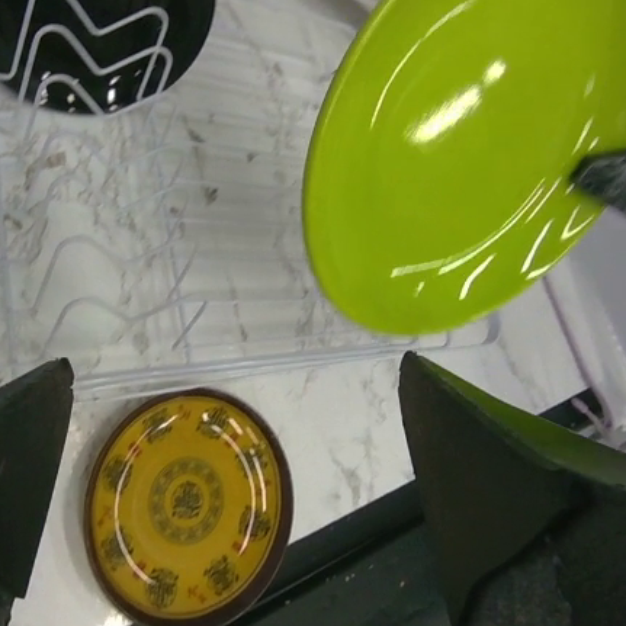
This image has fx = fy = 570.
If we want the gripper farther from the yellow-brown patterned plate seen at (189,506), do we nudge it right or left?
Right.
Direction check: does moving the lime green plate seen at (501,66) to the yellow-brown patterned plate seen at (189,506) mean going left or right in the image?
Left.
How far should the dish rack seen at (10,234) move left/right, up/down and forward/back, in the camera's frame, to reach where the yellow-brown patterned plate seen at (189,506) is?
11.0cm right / 17.7cm down / 2.1cm forward.
